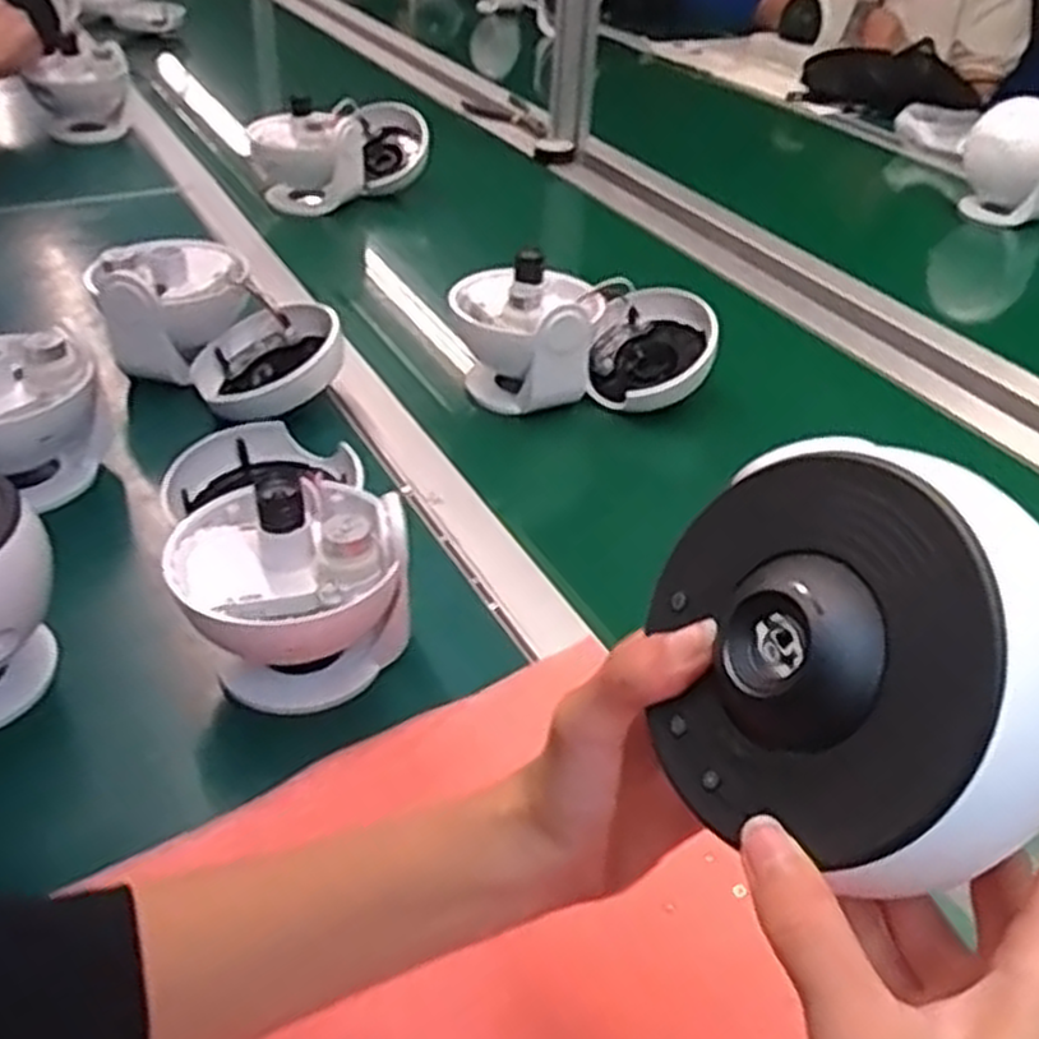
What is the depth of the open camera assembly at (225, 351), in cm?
75.5
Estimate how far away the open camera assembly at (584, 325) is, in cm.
78.5
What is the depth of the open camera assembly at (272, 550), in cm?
52.5
